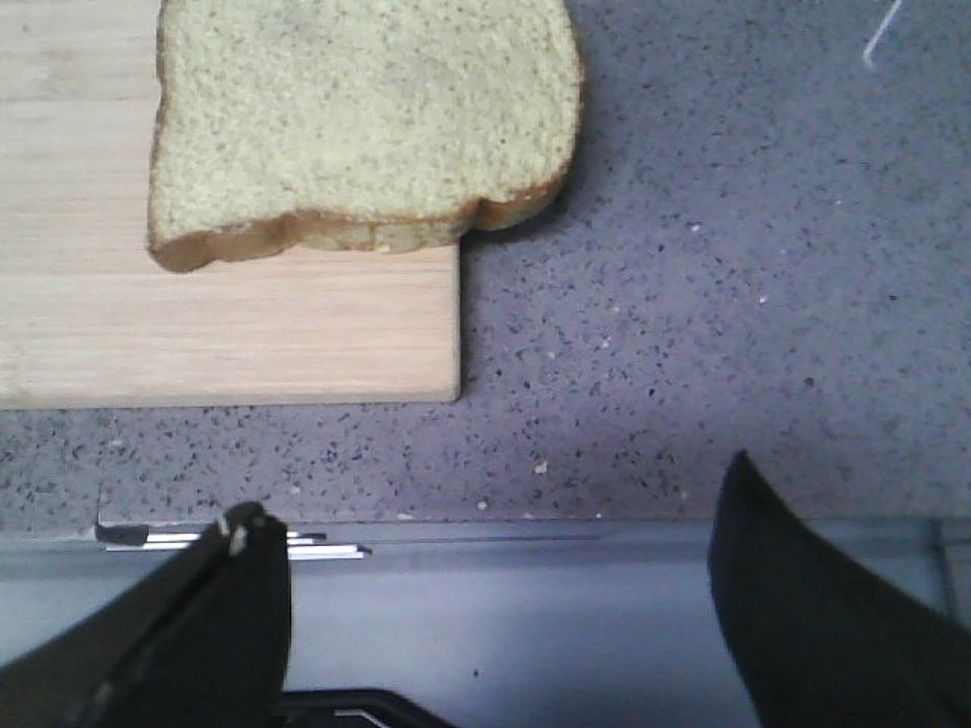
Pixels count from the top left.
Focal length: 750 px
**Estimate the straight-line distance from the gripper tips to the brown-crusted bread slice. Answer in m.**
0.170 meters

